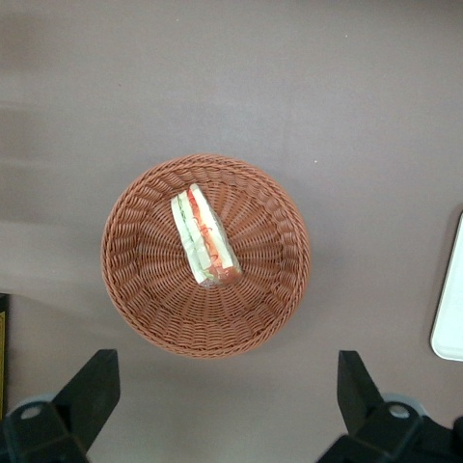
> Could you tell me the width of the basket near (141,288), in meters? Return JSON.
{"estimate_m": 0.290}
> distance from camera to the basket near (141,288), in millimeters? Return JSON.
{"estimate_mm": 566}
